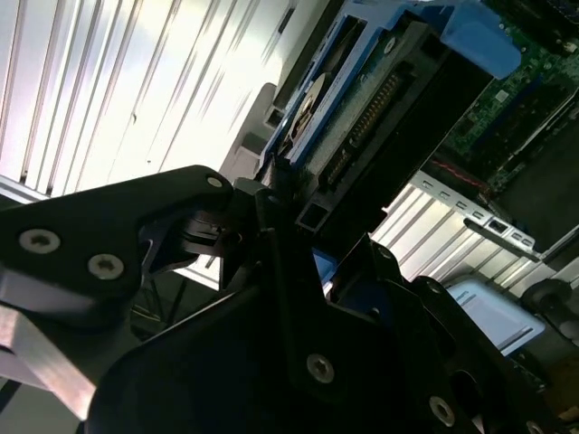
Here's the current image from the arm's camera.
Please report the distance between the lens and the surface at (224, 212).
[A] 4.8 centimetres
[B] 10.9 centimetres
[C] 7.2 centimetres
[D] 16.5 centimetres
[B] 10.9 centimetres
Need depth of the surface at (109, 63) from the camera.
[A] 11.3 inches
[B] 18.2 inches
[B] 18.2 inches
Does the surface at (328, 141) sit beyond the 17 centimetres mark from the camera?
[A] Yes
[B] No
[B] No
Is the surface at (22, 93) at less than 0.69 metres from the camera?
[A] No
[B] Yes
[B] Yes
